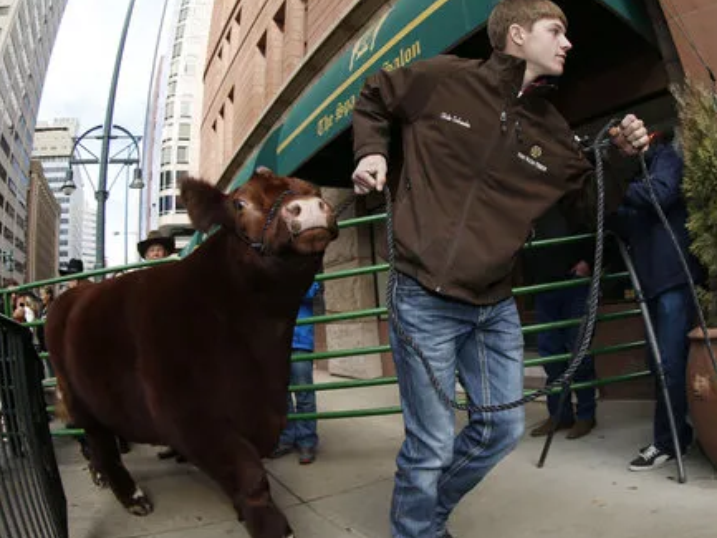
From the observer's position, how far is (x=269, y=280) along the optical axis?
94.1 inches

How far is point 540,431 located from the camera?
3.94 m

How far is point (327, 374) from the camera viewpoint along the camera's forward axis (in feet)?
31.9

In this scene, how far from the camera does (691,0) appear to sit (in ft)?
13.3

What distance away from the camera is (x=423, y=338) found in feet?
6.55

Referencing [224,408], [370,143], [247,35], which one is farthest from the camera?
[247,35]

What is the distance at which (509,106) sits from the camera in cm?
210

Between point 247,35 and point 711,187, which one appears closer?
point 711,187

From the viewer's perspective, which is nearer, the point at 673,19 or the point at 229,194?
the point at 229,194

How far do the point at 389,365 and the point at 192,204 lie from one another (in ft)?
19.3

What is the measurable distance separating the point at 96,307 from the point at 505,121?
219 centimetres

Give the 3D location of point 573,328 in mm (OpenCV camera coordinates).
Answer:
(1595, 441, 4122)

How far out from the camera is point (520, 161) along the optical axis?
2.08 meters

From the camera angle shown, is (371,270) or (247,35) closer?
(371,270)

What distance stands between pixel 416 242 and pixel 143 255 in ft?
13.5

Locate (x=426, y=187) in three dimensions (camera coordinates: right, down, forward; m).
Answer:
(0.25, -0.29, 2.07)

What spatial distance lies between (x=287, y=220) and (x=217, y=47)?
21166mm

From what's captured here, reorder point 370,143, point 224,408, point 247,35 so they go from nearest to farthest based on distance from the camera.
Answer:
1. point 370,143
2. point 224,408
3. point 247,35

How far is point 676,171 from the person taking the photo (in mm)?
3083

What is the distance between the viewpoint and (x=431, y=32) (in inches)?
217

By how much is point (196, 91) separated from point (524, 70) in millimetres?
62812

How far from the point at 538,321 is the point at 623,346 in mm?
776

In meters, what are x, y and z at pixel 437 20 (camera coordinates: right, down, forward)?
(0.76, -2.34, 5.44)
